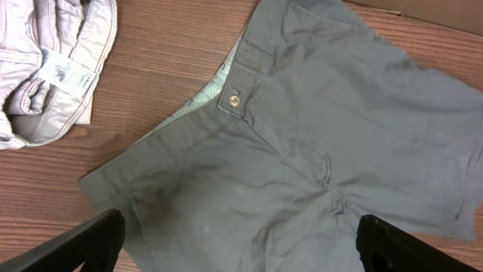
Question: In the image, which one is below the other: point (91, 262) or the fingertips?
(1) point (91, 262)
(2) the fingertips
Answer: 1

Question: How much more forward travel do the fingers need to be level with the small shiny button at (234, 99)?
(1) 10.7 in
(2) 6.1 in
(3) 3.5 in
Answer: 1

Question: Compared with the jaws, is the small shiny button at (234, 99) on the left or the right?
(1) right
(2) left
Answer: 2

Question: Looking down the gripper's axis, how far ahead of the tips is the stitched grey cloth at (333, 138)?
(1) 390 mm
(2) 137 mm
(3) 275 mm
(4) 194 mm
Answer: 3

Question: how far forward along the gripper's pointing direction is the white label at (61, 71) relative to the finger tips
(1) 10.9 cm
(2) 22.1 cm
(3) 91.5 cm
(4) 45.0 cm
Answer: 2

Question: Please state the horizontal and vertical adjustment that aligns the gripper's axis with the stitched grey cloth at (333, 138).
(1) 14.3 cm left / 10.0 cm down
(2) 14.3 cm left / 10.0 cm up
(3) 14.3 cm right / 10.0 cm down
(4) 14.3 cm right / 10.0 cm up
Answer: 3

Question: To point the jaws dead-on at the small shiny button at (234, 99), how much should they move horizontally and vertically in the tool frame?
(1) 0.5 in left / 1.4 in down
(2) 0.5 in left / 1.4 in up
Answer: 1

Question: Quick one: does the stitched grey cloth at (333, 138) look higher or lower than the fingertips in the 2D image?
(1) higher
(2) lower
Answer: 1

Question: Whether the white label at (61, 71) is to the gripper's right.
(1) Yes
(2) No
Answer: 2

